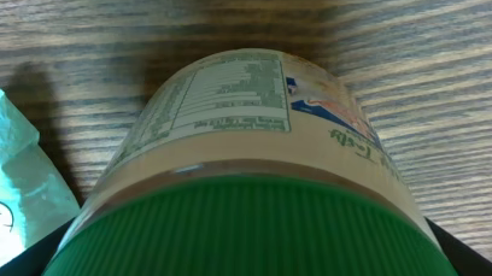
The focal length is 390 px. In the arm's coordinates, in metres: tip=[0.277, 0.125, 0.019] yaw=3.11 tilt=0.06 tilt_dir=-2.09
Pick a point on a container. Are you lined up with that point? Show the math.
Container: at (251, 206)
Spot straight below the gripper: (254, 164)
Offset right in the picture: about -0.001 m
Offset up in the picture: about 0.031 m (as if seen from straight overhead; perspective puts the point's pixel below the landing spot)
Picture right, in the arm's axes = (cos(yaw), sin(yaw)) = (cos(3.11), sin(3.11)) = (-1.000, 0.032)
Picture up, in the arm's axes = (-sin(yaw), cos(yaw)) = (-0.032, -1.000)
Move = offset right * picture right + offset up * picture up = -0.001 * (-1.000, 0.032) + 0.031 * (-0.032, -1.000) = (0.000, -0.031) m
Goal = tip + move = (0.277, 0.125) + (0.000, -0.031) = (0.277, 0.094) m
Distance to move = sqrt(0.000^2 + (-0.031)^2) = 0.031 m
Lined up (within 0.02 m)? 0.031 >= 0.02, so no
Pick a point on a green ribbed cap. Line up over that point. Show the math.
Green ribbed cap: at (229, 238)
Spot straight below the gripper: (254, 164)
Offset right in the picture: about -0.004 m
Offset up in the picture: about 0.030 m (as if seen from straight overhead; perspective puts the point's pixel below the landing spot)
Picture right, in the arm's axes = (cos(yaw), sin(yaw)) = (cos(3.11), sin(3.11)) = (-1.000, 0.032)
Picture up, in the arm's axes = (-sin(yaw), cos(yaw)) = (-0.032, -1.000)
Move = offset right * picture right + offset up * picture up = -0.004 * (-1.000, 0.032) + 0.030 * (-0.032, -1.000) = (0.003, -0.030) m
Goal = tip + move = (0.277, 0.125) + (0.003, -0.030) = (0.280, 0.095) m
Distance to move = sqrt(0.003^2 + (-0.030)^2) = 0.030 m
Lined up before moving (within 0.02 m)? 0.030 >= 0.02, so no
